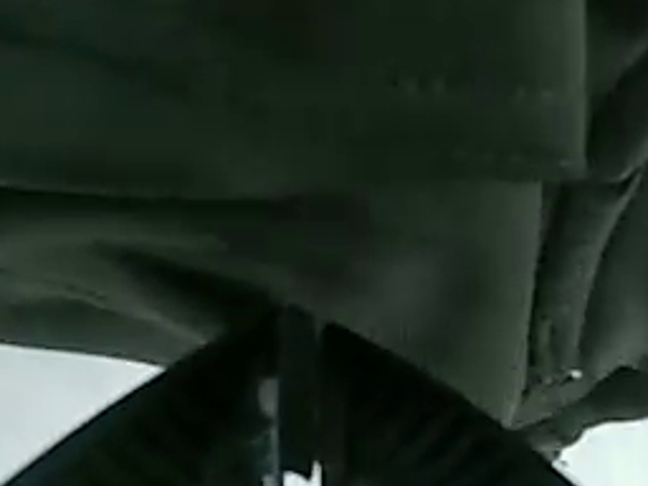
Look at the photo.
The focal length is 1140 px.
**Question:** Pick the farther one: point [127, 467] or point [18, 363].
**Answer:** Point [18, 363].

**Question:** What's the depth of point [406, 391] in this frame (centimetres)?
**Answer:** Roughly 12.0 centimetres.

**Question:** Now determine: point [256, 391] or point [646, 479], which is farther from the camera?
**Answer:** Point [646, 479].

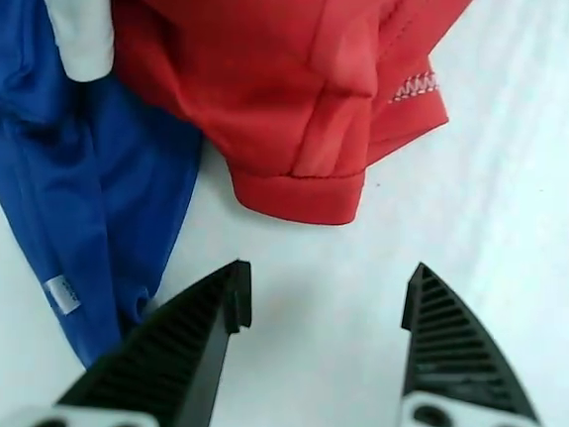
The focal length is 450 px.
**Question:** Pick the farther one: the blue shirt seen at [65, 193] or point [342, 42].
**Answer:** The blue shirt seen at [65, 193].

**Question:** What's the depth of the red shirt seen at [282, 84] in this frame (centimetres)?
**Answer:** Roughly 12.6 centimetres.

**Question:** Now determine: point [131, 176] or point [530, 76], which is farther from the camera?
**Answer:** Point [131, 176].

